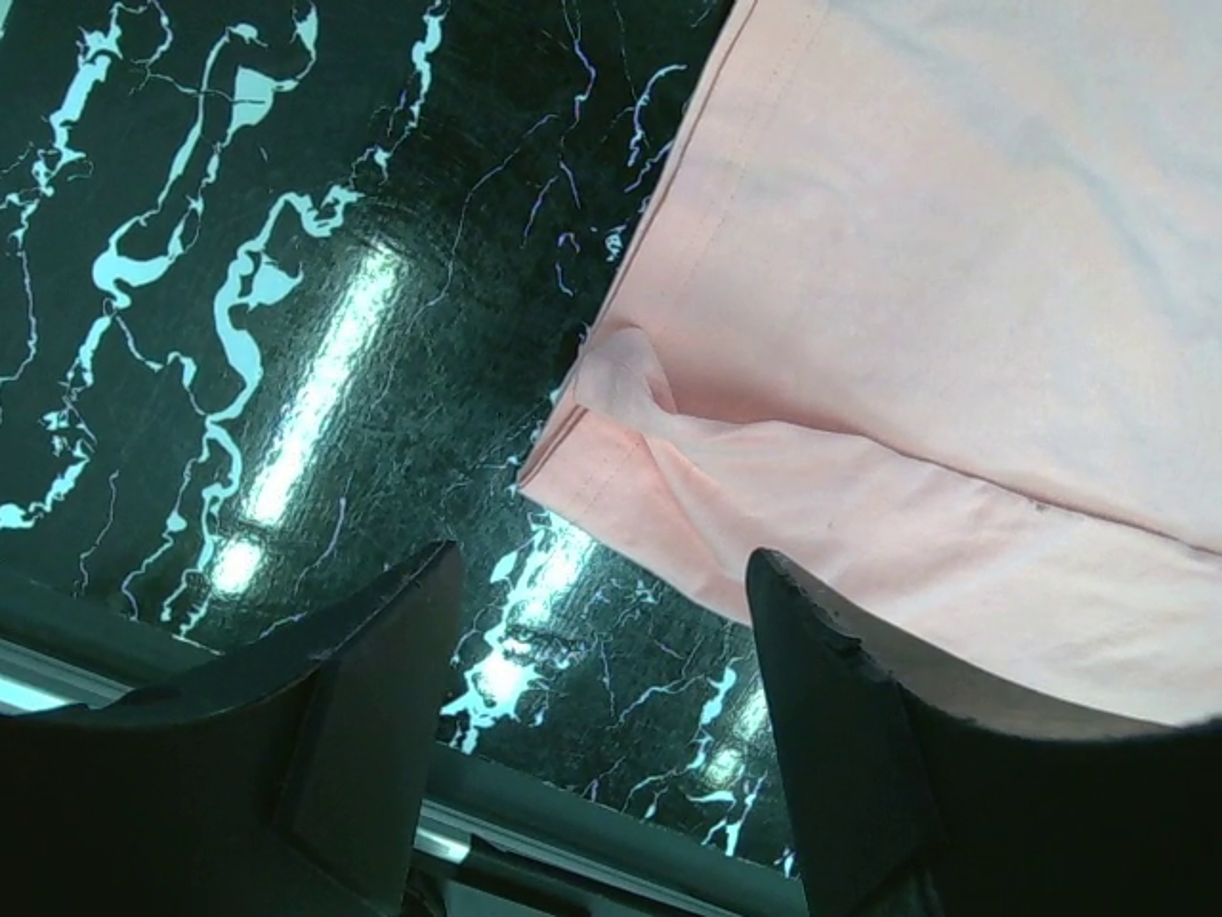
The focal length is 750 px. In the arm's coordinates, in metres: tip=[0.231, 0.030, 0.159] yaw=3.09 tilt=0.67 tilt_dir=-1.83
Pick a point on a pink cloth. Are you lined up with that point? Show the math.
Pink cloth: pixel (905, 344)
Where the gripper would land if lowered vertically: (549, 436)
Offset right in the picture ~ 0.147 m
Offset up in the picture ~ 0.036 m
Picture right, in the arm's axes = (cos(yaw), sin(yaw)) = (cos(3.09), sin(3.09)) = (-0.999, 0.052)
Picture up, in the arm's axes = (-sin(yaw), cos(yaw)) = (-0.052, -0.999)
Move = offset right * picture right + offset up * picture up = 0.147 * (-0.999, 0.052) + 0.036 * (-0.052, -0.999) = (-0.149, -0.028) m
Target = tip + move = (0.231, 0.030) + (-0.149, -0.028) = (0.082, 0.002) m
Length of the move = sqrt((-0.149)**2 + (-0.028)**2) = 0.152 m
Lined up (within 0.02 m)? 0.152 >= 0.02, so no
